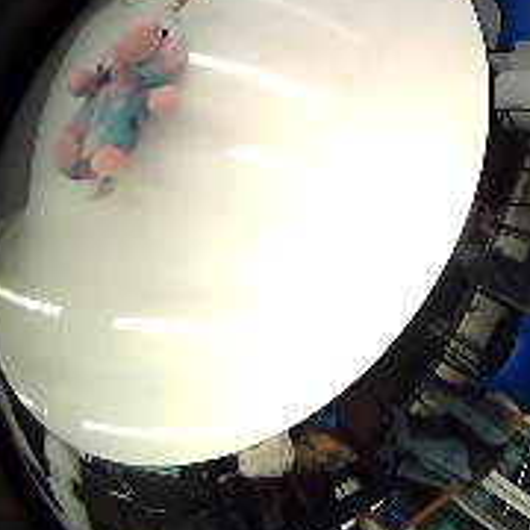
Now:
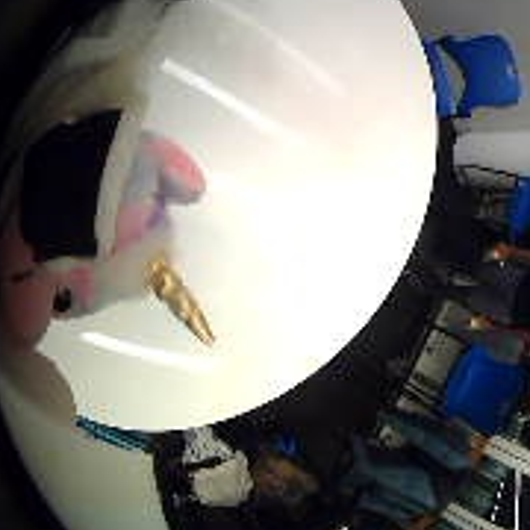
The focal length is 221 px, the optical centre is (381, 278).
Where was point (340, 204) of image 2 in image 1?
[360, 177]
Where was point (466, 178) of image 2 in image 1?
[513, 123]
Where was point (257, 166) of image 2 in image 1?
[215, 146]
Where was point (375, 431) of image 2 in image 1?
[416, 392]
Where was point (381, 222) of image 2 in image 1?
[424, 193]
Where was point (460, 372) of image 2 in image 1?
[506, 342]
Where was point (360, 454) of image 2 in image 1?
[402, 426]
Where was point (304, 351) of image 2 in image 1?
[332, 371]
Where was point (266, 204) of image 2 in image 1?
[241, 201]
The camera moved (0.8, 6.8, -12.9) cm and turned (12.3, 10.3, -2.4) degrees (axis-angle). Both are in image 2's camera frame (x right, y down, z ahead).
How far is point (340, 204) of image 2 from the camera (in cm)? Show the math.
In image 1: (360, 177)
Lens distortion: too large to triangulate
Depth by eye: about 38.8 cm
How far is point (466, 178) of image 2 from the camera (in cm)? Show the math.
In image 1: (513, 123)
Lens distortion: too large to triangulate
Depth by eye: about 195.7 cm
